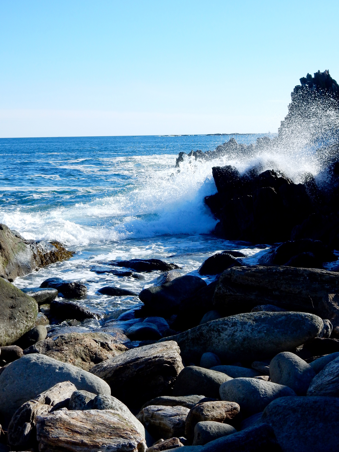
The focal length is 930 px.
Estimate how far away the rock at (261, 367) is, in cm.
920.0
